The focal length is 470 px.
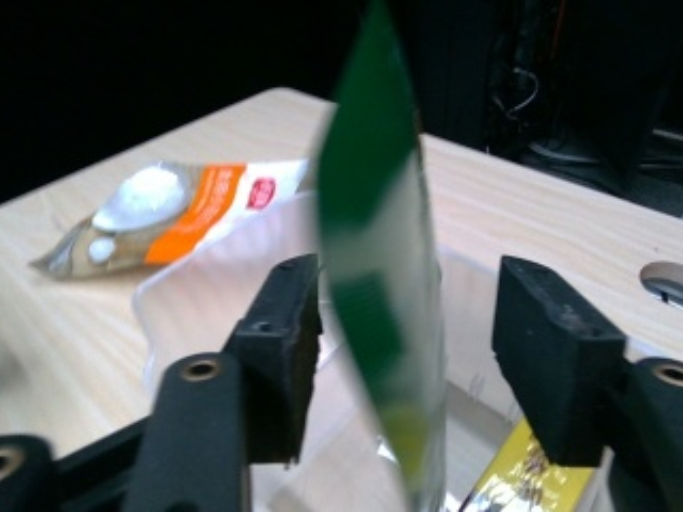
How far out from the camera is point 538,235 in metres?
0.381

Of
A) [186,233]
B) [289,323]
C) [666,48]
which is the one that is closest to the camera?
[289,323]

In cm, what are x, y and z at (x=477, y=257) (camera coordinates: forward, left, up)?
(36.8, -10.9, -0.1)

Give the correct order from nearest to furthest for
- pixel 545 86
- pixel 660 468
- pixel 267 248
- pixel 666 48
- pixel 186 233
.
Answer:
pixel 660 468
pixel 267 248
pixel 186 233
pixel 666 48
pixel 545 86

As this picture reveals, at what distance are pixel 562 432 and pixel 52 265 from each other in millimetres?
425

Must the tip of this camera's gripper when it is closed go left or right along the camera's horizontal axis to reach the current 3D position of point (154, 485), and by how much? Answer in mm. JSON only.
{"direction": "left", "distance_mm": 33}

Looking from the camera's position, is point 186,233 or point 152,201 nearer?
point 186,233

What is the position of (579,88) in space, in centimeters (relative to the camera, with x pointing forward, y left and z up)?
(163.1, -86.1, 60.6)

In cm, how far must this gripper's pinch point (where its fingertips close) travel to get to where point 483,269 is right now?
14.3

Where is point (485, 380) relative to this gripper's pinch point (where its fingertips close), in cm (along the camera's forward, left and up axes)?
(15.7, -7.1, -6.7)

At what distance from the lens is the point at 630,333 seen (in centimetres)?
29.9

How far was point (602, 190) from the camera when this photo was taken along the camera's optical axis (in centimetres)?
155.0

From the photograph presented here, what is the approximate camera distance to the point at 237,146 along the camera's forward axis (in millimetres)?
542

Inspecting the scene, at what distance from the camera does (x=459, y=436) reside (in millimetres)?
258

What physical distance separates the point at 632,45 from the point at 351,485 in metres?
1.515

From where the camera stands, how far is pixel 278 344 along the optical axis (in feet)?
0.228

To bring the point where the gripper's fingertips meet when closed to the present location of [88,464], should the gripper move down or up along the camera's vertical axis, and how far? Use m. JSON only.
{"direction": "down", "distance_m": 0.021}

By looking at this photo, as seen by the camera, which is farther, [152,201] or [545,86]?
[545,86]

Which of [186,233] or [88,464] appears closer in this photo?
[88,464]

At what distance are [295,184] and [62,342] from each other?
21.9 centimetres

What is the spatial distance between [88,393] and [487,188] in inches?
14.34

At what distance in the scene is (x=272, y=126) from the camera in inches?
22.56

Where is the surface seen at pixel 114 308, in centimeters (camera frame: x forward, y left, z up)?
(36.1, 17.3, -4.0)

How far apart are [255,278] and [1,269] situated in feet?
0.858

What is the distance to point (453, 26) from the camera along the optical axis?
1283 mm

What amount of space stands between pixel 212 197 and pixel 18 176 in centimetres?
77.5

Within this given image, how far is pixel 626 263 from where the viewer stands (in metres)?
0.348
